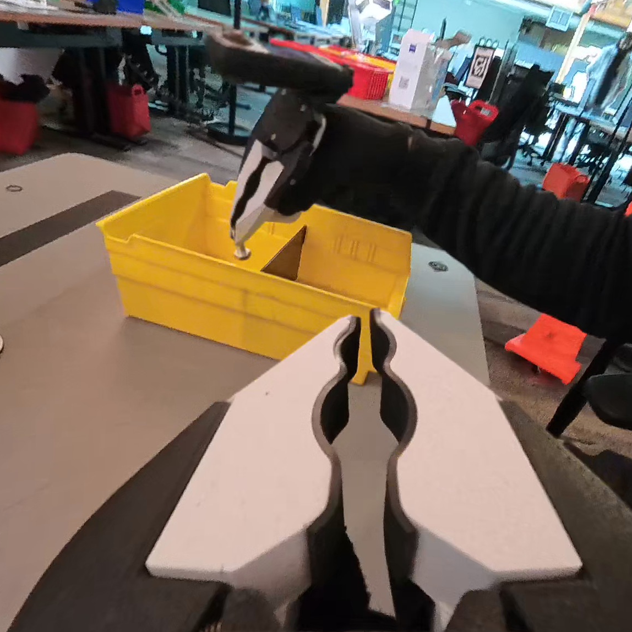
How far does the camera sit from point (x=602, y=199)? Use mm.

4573

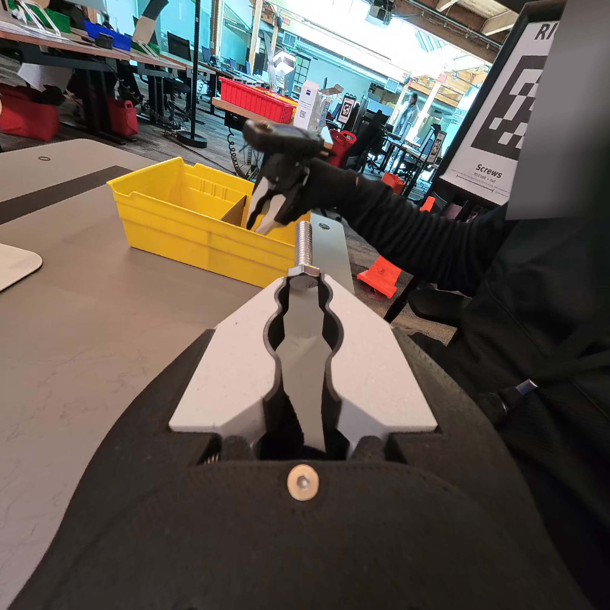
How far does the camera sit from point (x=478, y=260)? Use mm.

444

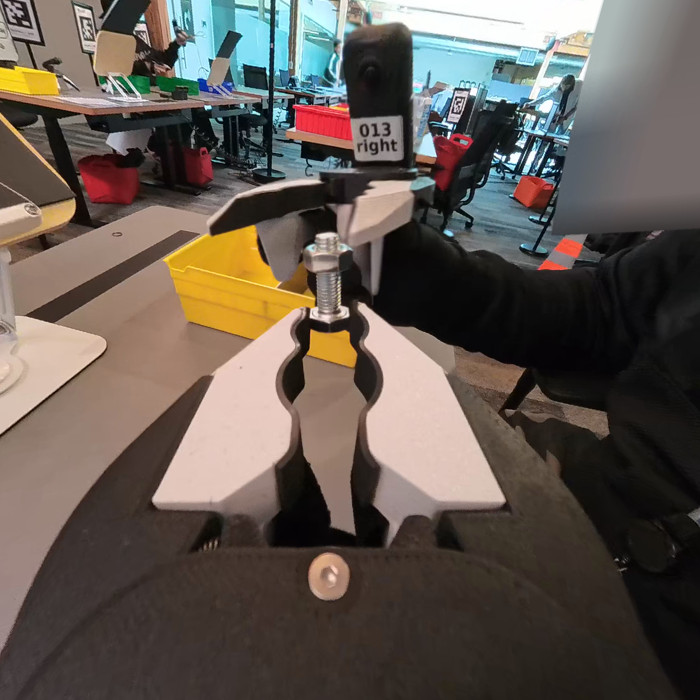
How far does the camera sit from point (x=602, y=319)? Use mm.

364

